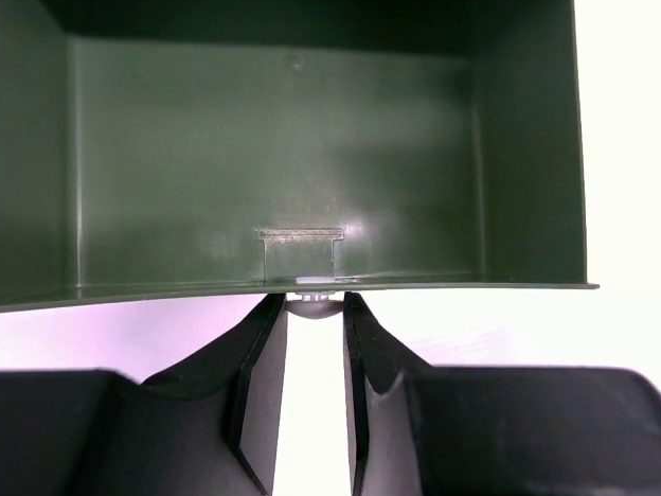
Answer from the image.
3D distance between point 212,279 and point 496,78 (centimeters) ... 15.2
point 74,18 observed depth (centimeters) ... 15.7
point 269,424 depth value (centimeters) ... 10.3
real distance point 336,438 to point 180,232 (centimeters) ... 23.2
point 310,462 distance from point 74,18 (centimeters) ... 31.6
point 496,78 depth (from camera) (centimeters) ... 18.4
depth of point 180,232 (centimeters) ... 17.2
